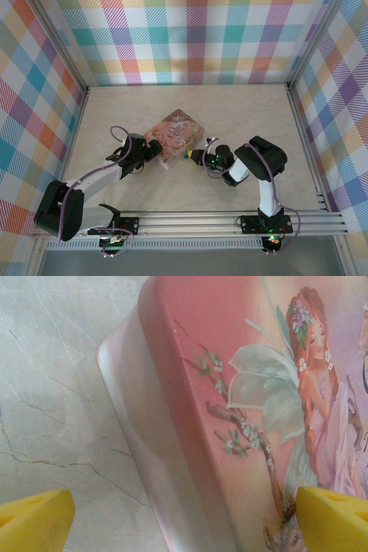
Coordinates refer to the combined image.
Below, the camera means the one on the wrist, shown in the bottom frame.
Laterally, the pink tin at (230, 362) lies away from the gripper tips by 1.5 centimeters to the right.
